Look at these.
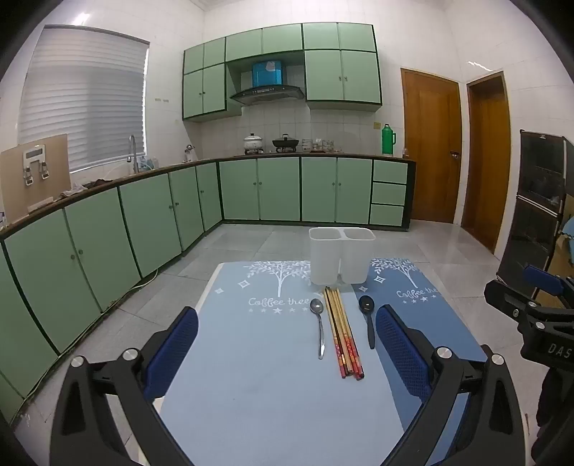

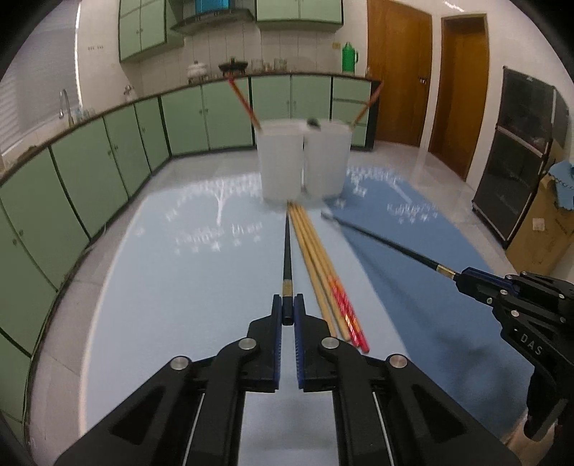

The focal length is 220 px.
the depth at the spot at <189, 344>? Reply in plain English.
Somewhere near 187mm.
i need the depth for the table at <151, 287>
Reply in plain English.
Around 237mm.
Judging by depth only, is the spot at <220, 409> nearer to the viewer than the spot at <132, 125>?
yep
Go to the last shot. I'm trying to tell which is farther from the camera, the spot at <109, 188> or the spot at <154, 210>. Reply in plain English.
Probably the spot at <109, 188>.
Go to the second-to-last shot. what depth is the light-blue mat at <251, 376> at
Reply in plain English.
297mm.
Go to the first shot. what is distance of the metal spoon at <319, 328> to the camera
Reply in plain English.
392mm from the camera.
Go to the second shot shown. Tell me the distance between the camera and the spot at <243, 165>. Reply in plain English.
Roughly 1760mm.
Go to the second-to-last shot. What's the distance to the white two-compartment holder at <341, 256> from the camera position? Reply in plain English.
Its depth is about 500mm.
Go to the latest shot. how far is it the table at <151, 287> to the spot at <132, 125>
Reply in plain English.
approx 1826mm
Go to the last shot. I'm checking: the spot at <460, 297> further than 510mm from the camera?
nope
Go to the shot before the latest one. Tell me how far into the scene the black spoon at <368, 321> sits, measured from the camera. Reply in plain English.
Somewhere near 393mm.
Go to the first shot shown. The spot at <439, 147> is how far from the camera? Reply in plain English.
Close to 2139mm.
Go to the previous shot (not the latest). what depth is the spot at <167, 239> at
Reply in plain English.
Close to 1591mm.
